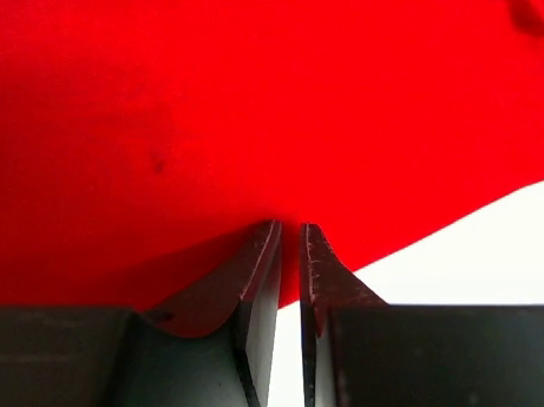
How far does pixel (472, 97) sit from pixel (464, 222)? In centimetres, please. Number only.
6.8
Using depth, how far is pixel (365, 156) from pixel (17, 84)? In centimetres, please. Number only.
10.8
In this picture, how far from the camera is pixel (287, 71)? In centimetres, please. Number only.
13.3
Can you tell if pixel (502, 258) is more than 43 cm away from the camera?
no
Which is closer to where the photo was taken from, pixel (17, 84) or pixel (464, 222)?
pixel (17, 84)
